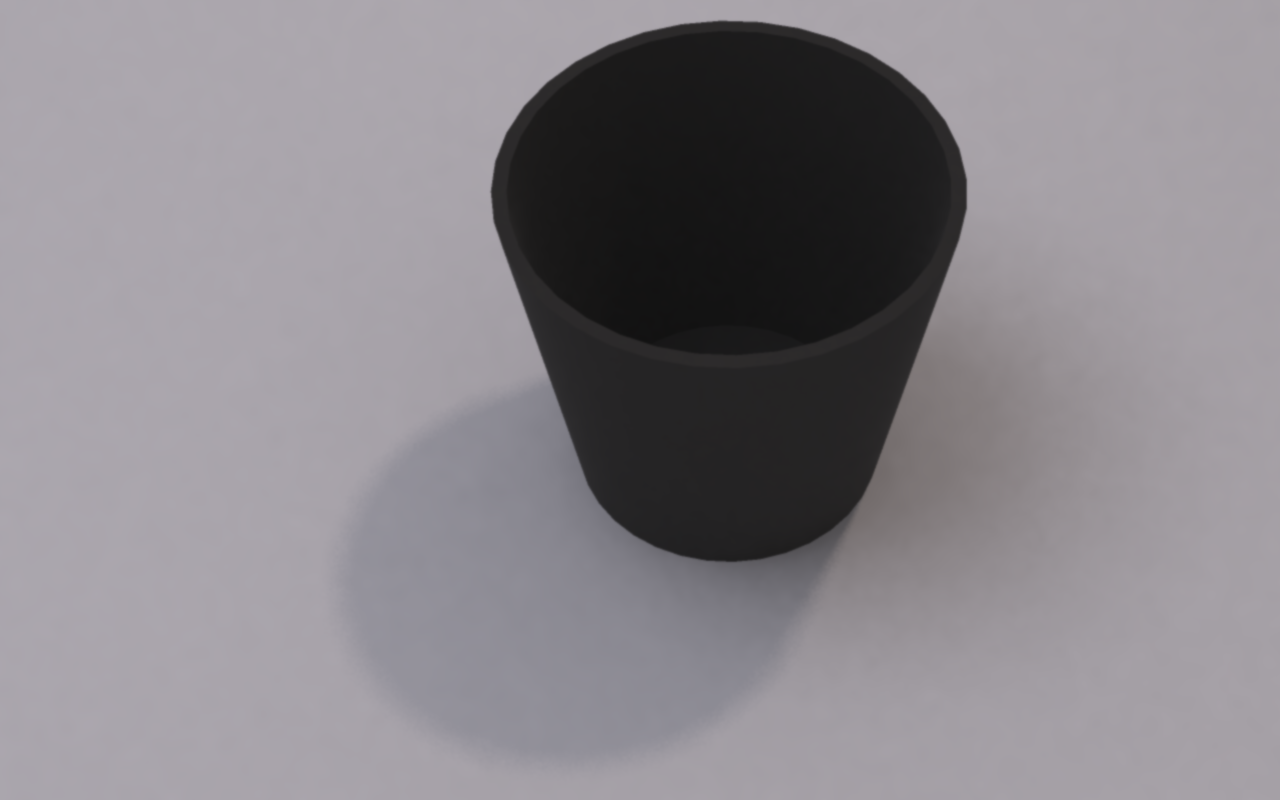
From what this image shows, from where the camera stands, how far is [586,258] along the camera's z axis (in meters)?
0.579

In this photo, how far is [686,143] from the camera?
0.578 meters

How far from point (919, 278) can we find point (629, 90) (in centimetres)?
8.1

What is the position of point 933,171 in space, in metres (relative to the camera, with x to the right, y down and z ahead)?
(0.057, -0.044, 0.545)

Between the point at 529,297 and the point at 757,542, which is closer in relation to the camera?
the point at 529,297

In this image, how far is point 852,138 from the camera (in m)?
0.566

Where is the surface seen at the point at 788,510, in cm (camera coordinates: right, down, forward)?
(3.0, 2.2, 55.9)

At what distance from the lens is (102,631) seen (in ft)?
1.864

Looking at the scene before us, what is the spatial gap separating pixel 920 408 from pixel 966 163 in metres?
0.073

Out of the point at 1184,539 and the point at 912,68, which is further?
the point at 912,68

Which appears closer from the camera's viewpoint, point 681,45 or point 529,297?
point 529,297

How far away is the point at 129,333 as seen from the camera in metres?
0.618

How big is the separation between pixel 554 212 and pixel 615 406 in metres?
0.052

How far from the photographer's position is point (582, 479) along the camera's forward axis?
590 mm

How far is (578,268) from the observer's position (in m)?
0.578

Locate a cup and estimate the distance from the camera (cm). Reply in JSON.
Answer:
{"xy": [729, 254], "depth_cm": 59.7}

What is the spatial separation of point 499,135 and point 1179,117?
158 mm

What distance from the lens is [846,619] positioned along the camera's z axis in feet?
1.856
